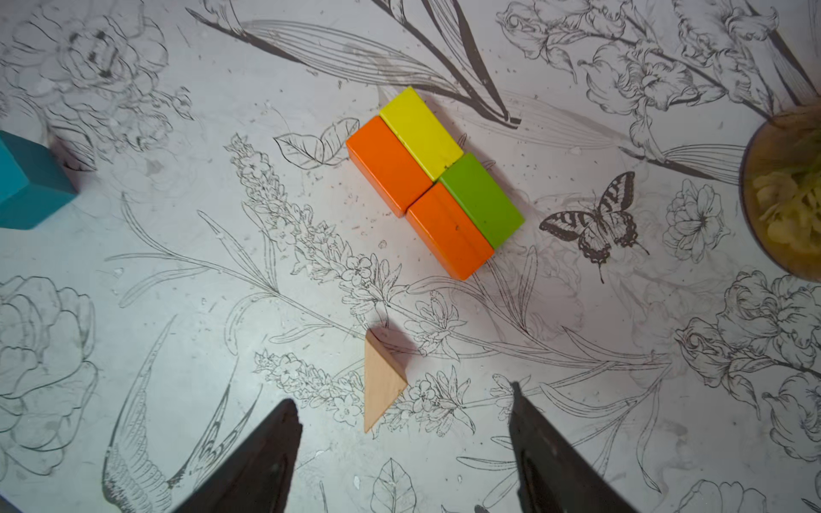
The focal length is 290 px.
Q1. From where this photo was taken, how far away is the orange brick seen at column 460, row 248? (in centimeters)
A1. 20 cm

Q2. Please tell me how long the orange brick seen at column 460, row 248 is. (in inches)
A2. 2 in

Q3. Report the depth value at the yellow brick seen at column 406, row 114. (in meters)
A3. 0.20 m

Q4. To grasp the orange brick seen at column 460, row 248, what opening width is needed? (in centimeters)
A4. 3 cm

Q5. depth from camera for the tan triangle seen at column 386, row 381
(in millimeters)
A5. 189 mm

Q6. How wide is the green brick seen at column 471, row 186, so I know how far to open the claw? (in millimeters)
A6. 29 mm

